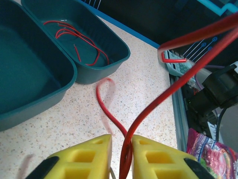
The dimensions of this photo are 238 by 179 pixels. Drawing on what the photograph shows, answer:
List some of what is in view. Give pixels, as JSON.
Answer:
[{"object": "teal tub", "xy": [108, 73]}, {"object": "red cable", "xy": [200, 33]}]

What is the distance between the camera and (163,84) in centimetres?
45.4

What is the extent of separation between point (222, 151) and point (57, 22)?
506mm

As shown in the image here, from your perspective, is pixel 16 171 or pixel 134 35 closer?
pixel 16 171

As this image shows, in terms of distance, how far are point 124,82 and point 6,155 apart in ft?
0.881

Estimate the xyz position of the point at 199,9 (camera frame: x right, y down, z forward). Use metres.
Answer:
(0.297, -0.292, 0.528)

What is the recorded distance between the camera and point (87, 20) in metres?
0.401

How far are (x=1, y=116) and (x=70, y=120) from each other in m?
0.111

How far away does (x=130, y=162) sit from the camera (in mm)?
81

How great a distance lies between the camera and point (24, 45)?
300 millimetres

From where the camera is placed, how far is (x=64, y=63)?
0.255m

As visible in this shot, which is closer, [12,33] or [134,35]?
[12,33]

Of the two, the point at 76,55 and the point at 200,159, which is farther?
the point at 76,55

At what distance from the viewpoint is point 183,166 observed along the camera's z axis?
0.057m

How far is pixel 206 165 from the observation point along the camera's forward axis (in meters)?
0.280

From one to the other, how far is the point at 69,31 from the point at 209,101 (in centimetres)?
41.7

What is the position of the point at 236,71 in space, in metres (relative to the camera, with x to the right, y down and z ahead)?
(0.264, -0.039, 0.322)

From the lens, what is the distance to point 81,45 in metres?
0.385
